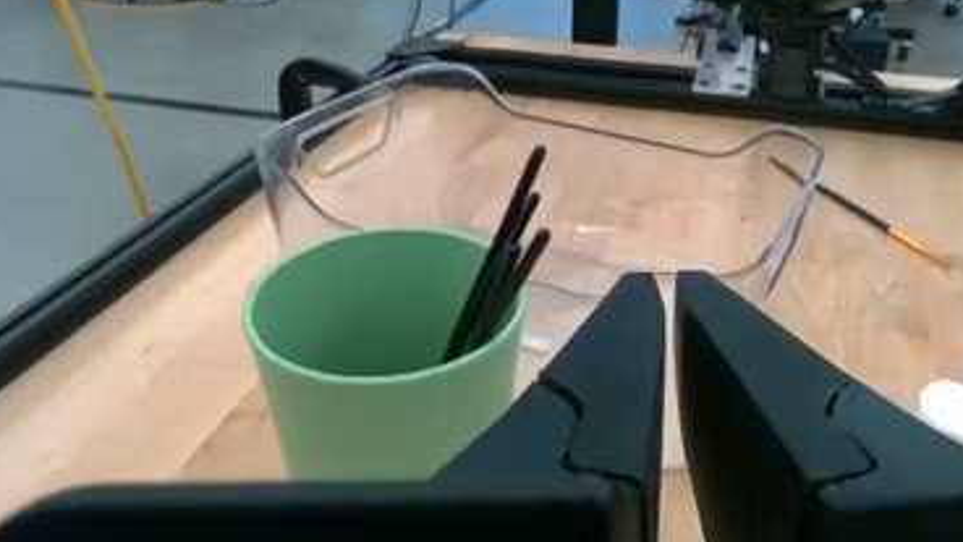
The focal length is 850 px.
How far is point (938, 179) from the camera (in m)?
0.65
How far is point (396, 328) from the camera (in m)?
0.30
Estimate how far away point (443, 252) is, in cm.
30.2
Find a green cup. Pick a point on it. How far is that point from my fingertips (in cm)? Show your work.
Where the fingertips would meet: pixel (658, 301), depth ≈ 11.0 cm
Green cup: pixel (378, 409), depth ≈ 23.2 cm
Ahead = object depth − fingertip depth = 23.2 − 11.0 = 12.2 cm
Right of the fingertips ≈ -6.5 cm
Down from the fingertips ≈ 5.1 cm
Total distance = √(ahead² + right² + down²) = √(12.2² + (-6.5)² + 5.1²) = 14.7 cm
